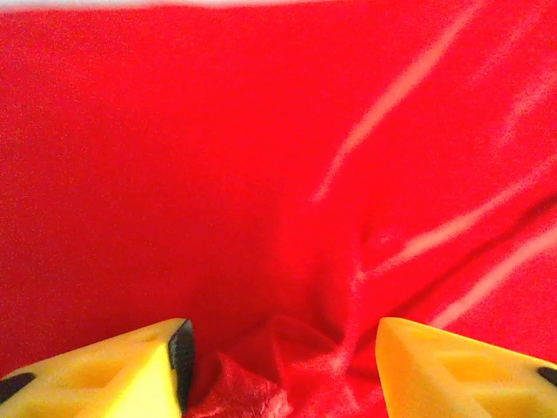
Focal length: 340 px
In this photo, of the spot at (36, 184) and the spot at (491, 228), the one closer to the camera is the spot at (36, 184).
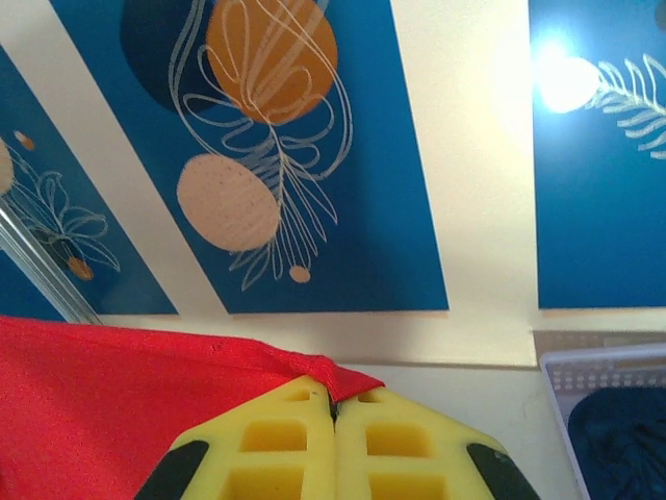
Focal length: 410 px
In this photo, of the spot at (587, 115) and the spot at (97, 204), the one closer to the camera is the spot at (587, 115).
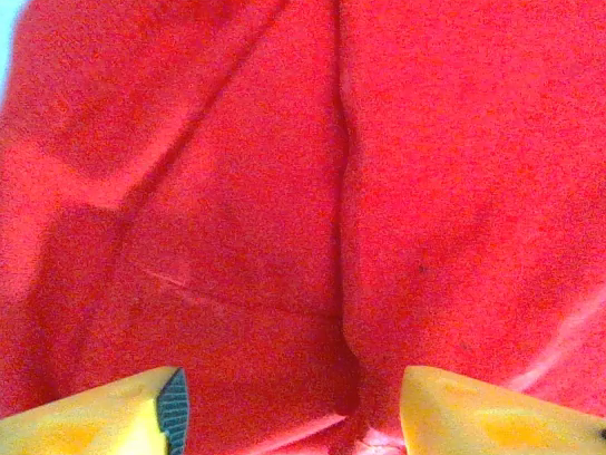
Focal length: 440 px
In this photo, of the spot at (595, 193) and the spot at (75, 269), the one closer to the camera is the spot at (75, 269).
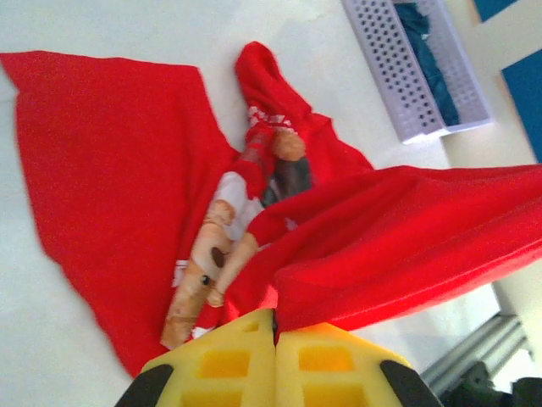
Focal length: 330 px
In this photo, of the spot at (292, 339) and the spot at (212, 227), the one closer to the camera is the spot at (292, 339).
